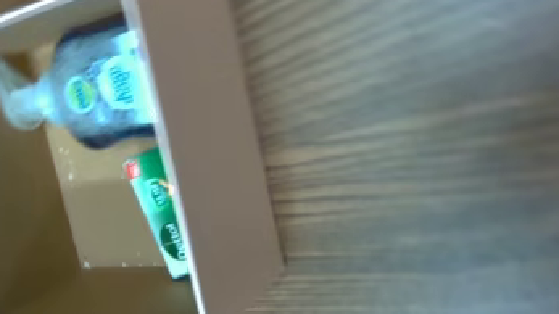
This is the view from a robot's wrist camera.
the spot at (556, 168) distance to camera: 282 millimetres.
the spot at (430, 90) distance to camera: 294 millimetres.
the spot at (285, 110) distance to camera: 326 millimetres.
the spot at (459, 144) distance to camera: 295 millimetres.
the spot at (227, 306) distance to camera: 272 millimetres.
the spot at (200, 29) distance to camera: 281 millimetres.
